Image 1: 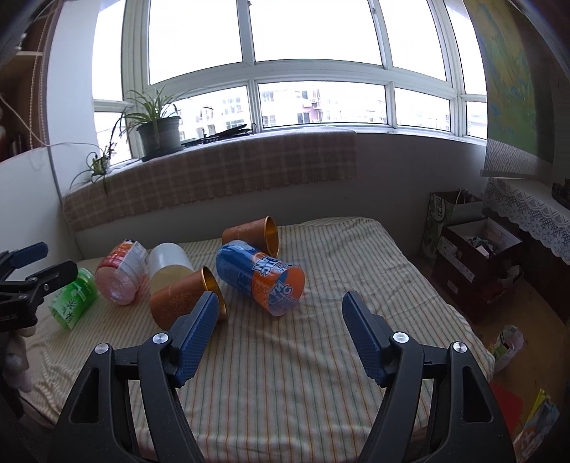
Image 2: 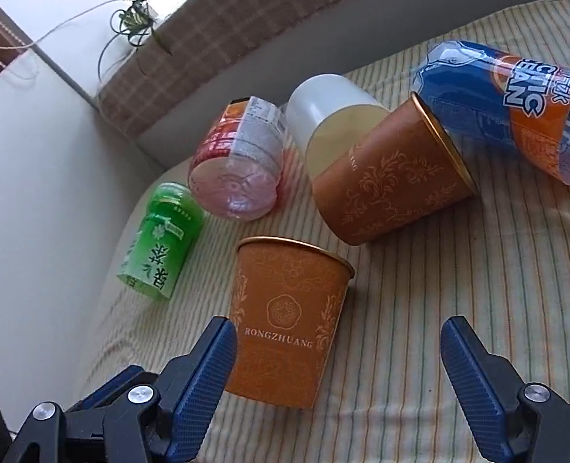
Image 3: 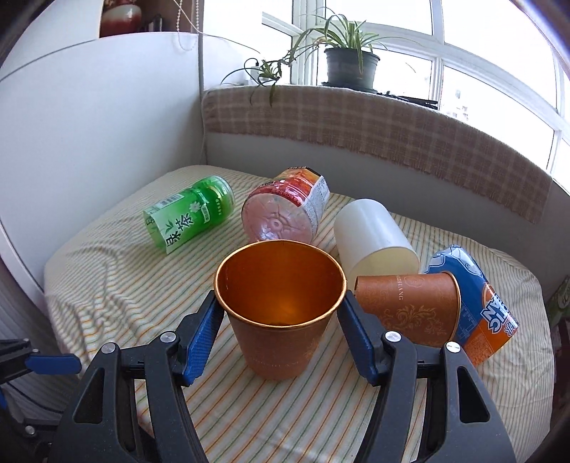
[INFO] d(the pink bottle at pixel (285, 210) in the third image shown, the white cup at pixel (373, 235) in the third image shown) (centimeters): 8.7
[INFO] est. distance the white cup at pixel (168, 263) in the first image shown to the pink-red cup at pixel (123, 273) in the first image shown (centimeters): 9.1
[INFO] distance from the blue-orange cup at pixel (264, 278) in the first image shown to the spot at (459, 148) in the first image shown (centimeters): 79.6
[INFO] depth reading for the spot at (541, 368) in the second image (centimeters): 12.5
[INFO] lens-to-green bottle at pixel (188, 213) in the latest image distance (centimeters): 24.6
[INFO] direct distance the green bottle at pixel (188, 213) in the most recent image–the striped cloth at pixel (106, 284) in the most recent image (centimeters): 14.2
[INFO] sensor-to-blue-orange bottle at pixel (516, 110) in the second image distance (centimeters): 15.0
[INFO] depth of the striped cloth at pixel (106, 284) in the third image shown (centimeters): 20.2
